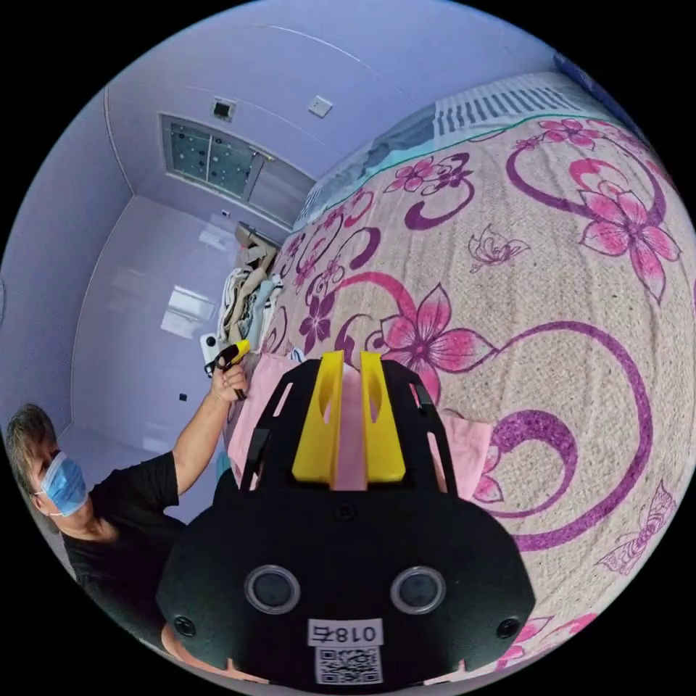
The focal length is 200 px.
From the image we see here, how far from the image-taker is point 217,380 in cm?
43.7

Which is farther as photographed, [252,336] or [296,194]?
[296,194]

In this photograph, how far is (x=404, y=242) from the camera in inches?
10.19

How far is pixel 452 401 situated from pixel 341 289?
26.4 cm

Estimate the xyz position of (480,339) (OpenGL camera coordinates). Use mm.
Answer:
(109, 13, -151)

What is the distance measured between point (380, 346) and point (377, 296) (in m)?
0.075

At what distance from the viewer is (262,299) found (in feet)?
2.004

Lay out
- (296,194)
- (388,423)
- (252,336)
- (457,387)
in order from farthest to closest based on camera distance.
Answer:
(296,194) > (252,336) > (457,387) > (388,423)

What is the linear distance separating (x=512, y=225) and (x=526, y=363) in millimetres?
143

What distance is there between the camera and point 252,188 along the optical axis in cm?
119.0

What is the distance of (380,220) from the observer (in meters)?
0.322

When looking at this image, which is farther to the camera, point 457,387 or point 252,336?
point 252,336

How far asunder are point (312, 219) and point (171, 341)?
223.1 centimetres

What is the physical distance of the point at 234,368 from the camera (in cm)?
45.3

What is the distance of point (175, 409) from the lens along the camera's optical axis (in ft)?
6.286

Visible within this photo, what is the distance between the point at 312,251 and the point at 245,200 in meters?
1.567

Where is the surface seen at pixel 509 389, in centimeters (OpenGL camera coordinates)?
(11.5, -2.5, -12.1)

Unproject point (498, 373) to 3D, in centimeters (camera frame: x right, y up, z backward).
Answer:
(11.2, -1.4, -13.1)

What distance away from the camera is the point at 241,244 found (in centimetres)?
202.2

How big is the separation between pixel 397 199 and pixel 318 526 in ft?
1.435

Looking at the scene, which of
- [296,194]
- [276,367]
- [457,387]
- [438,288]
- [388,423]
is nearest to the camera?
[388,423]

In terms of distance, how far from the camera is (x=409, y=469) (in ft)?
0.197

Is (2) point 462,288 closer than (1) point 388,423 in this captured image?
No
